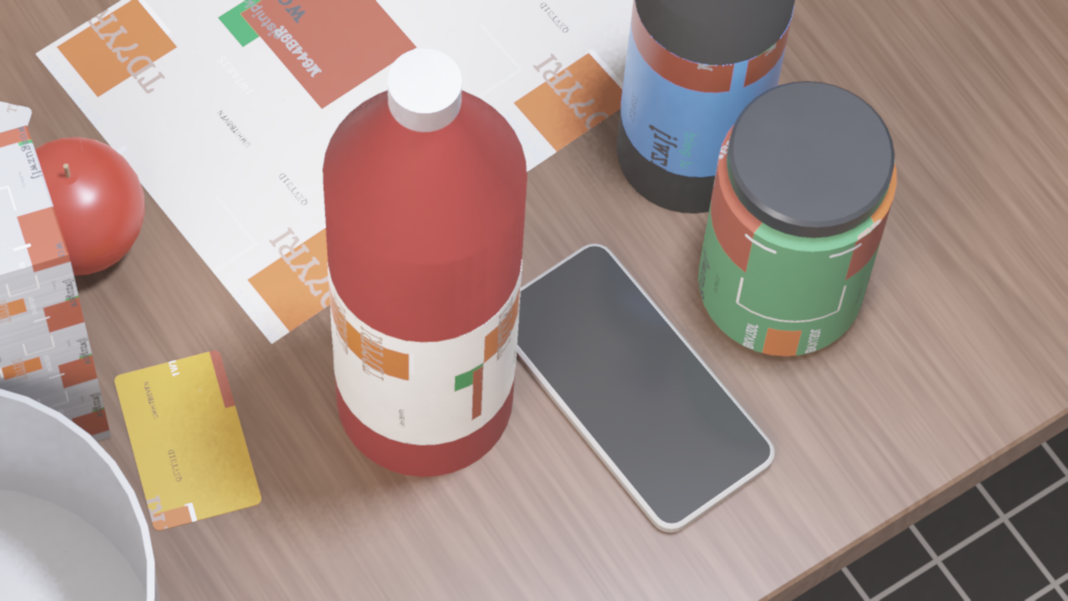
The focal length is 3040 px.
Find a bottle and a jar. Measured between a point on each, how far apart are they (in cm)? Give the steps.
Bottle: pixel (425, 269), depth: about 128.9 cm
Jar: pixel (796, 218), depth: about 140.3 cm
Offset across the image: about 16.9 cm
Depth offset = 140.3 - 128.9 = 11.4 cm
Distance = sqrt(offset across the image^2 + depth offset^2) = sqrt(16.9^2 + 11.4^2) = 20.4 cm
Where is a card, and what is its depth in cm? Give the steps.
Position in the image: (187, 440)
Edges: (134, 454), (240, 425)
Size in pixels = sqrt((240 - 134)^2 + (454 - 425)^2) = 110 px
Real size: about 5.3 cm
Depth = focal length * real size / size in pixels = 3040 * 5.3 / 110 = 146.5 cm
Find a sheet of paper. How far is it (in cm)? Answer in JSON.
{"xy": [279, 97], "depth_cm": 158.4}
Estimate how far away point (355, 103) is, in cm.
158.4
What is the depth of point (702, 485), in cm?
148.8
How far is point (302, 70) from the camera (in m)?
1.59
